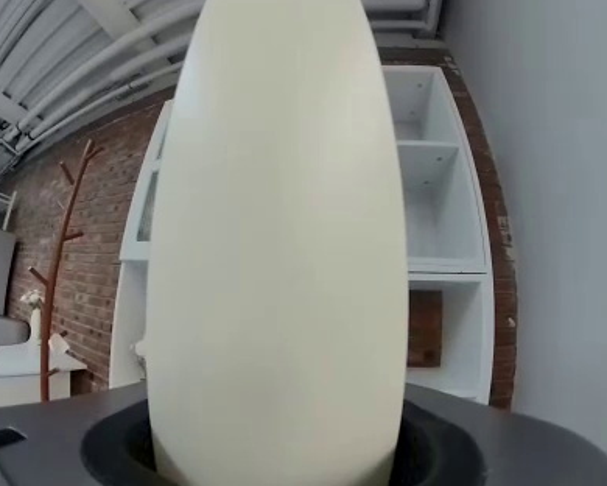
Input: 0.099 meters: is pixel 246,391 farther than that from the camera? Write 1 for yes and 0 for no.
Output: 0
